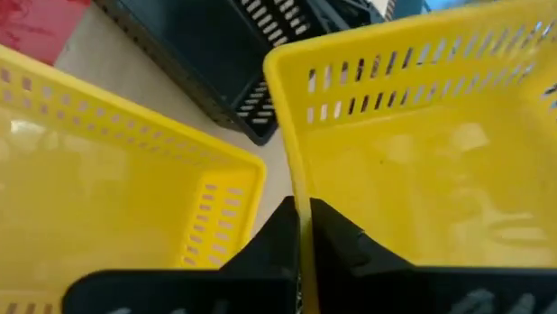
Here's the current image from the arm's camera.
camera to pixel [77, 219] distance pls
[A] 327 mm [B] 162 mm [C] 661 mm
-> B
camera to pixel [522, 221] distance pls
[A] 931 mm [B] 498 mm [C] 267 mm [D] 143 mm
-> D
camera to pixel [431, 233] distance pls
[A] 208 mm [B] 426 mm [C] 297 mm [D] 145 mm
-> D
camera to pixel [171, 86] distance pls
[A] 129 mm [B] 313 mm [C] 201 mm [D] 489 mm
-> C
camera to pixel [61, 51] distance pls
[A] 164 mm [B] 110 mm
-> A
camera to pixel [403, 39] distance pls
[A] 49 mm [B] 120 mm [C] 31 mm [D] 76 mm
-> B
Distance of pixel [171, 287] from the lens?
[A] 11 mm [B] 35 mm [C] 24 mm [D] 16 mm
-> B
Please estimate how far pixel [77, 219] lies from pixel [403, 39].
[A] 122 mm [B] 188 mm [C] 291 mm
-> B
